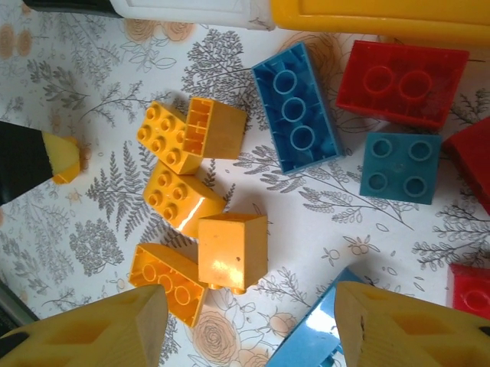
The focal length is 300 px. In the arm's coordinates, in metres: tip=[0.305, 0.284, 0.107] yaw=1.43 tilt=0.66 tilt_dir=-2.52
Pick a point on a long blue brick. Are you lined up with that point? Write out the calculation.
Long blue brick: pixel (306, 341)
Where the gripper would land if lowered vertically: (324, 246)
Gap right in the image ≈ -0.002 m
Gap up in the image ≈ -0.043 m
Image right, in the arm's axes = (cos(yaw), sin(yaw)) = (cos(1.43), sin(1.43)) = (0.140, 0.990)
Image up, in the arm's axes = (-sin(yaw), cos(yaw)) = (-0.990, 0.140)
Move = gap right · image right + gap up · image up = -0.002 · (0.140, 0.990) + (-0.043) · (-0.990, 0.140) = (0.042, -0.008) m
Goal = tip + move = (0.305, 0.284) + (0.042, -0.008) = (0.347, 0.276) m
Length of the move = √(0.042² + (-0.008)²) = 0.043 m
Lined up (within 0.02 m)? 0.043 ≥ 0.02, so no
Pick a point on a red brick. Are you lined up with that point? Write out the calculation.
Red brick: pixel (402, 80)
Where the gripper would land if lowered vertically: (324, 246)
Gap right in the image ≈ 0.044 m
Gap up in the image ≈ 0.082 m
Image right, in the arm's axes = (cos(yaw), sin(yaw)) = (cos(1.43), sin(1.43)) = (0.140, 0.990)
Image up, in the arm's axes = (-sin(yaw), cos(yaw)) = (-0.990, 0.140)
Move = gap right · image right + gap up · image up = 0.044 · (0.140, 0.990) + 0.082 · (-0.990, 0.140) = (-0.075, 0.055) m
Goal = tip + move = (0.305, 0.284) + (-0.075, 0.055) = (0.230, 0.339) m
Length of the move = √((-0.075)² + 0.055²) = 0.093 m
Lined up (within 0.02 m)? 0.093 ≥ 0.02, so no
